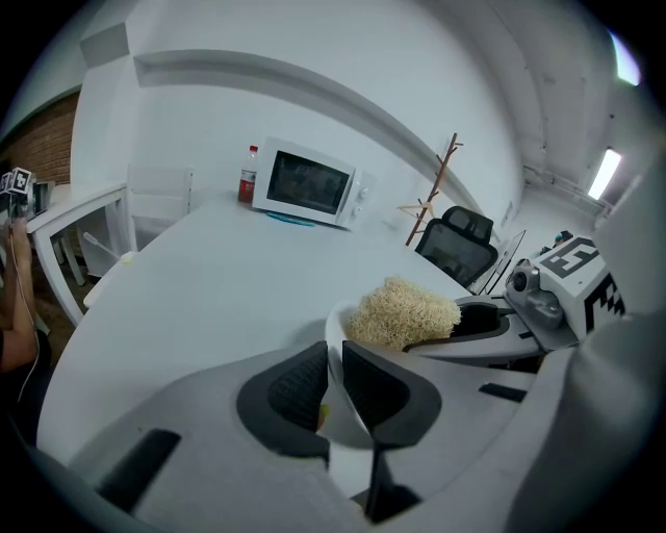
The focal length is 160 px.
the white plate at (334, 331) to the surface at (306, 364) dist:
58 millimetres.
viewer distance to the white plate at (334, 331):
131 millimetres.
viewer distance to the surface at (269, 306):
187 millimetres.
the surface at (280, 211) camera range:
527 millimetres.
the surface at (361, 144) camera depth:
888 millimetres.
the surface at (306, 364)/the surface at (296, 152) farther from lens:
The surface at (296, 152).
